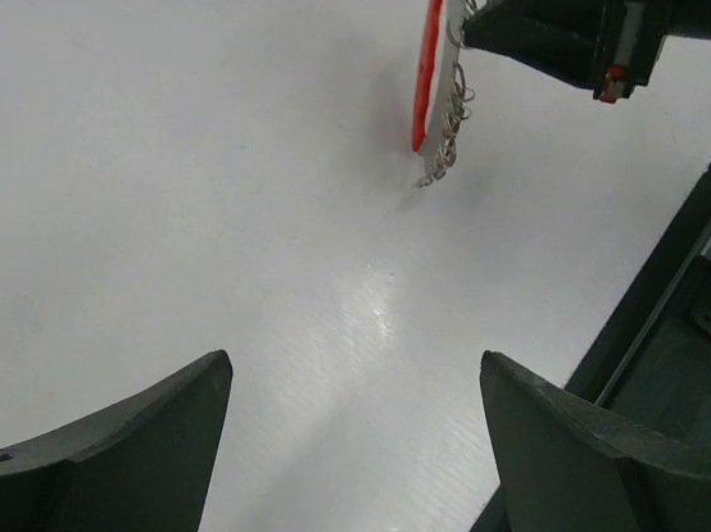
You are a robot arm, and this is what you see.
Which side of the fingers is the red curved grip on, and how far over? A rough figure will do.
Right 47 millimeters
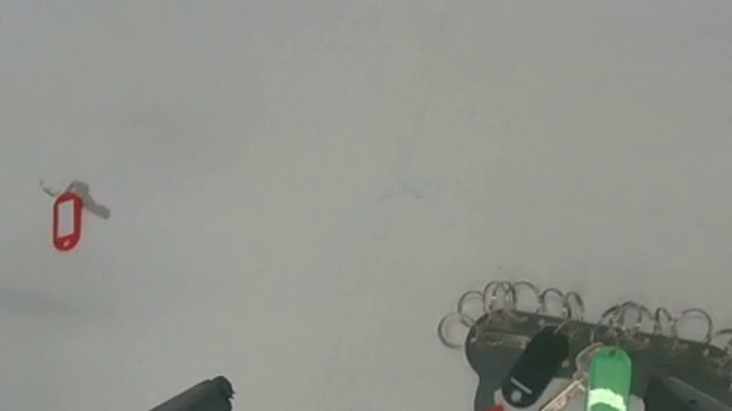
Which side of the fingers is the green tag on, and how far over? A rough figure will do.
Right 90 millimeters
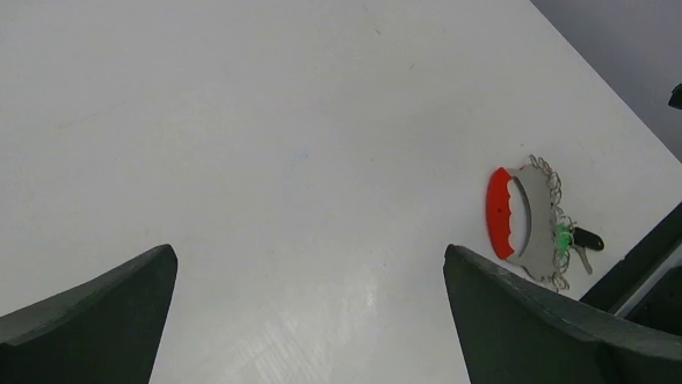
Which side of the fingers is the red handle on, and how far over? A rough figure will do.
Right 220 millimeters
